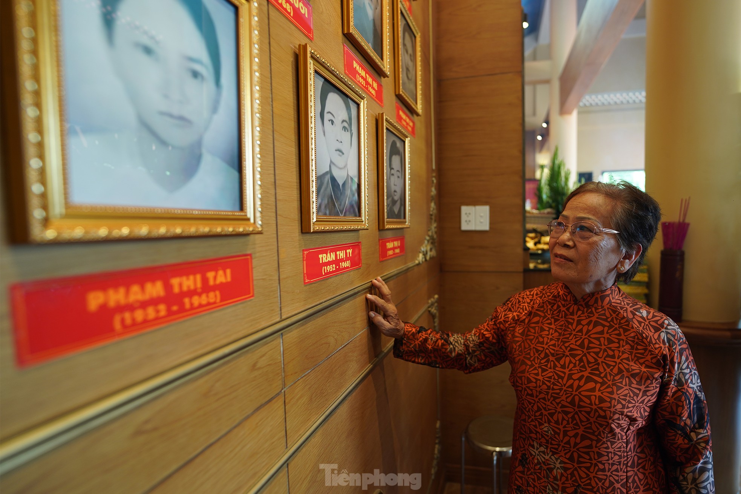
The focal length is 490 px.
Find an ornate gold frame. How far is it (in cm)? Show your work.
Position in the image: (310, 144)
Opposite edges: (307, 45), (336, 230)
Size in the image = sqrt((336 - 307)^2 + (230 - 45)^2) = 187 px
Physical size ≈ 32.7 cm
Depth = focal length * physical size / size in the image = 490 * 32.7 / 187 = 85.7 cm
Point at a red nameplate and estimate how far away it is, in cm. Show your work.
Position in the image: (119, 302)
Opposite edges: (15, 327), (250, 273)
Size in the image = sqrt((250 - 15)^2 + (327 - 273)^2) = 241 px
Physical size ≈ 25.7 cm
Depth = focal length * physical size / size in the image = 490 * 25.7 / 241 = 52.3 cm
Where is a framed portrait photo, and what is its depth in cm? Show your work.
Position in the image: (331, 148)
Opposite edges: (307, 45), (339, 228)
Size in the image = sqrt((339 - 307)^2 + (228 - 45)^2) = 186 px
Physical size ≈ 36.0 cm
Depth = focal length * physical size / size in the image = 490 * 36.0 / 186 = 94.8 cm
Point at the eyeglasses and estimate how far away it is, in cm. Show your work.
Position in the image: (576, 229)
Opposite edges: (548, 227), (619, 232)
Size in the image = sqrt((619 - 548)^2 + (232 - 227)^2) = 71 px
Physical size ≈ 16.3 cm
Depth = focal length * physical size / size in the image = 490 * 16.3 / 71 = 112.5 cm
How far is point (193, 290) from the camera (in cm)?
61.3
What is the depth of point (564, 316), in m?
1.165
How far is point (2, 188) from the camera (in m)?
0.444
